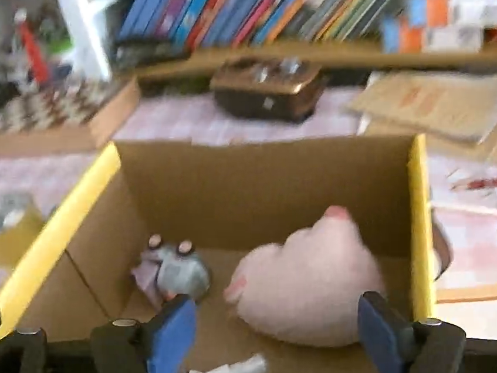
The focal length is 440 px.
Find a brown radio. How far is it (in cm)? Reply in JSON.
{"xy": [269, 90], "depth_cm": 51.3}
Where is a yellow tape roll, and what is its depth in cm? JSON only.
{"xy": [3, 225], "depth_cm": 42.7}
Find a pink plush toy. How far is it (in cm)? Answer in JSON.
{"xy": [307, 291], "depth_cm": 25.8}
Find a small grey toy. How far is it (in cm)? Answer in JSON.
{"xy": [176, 270], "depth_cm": 32.1}
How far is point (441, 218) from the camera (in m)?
0.374
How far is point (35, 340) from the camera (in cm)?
8.4
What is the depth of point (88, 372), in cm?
8.7
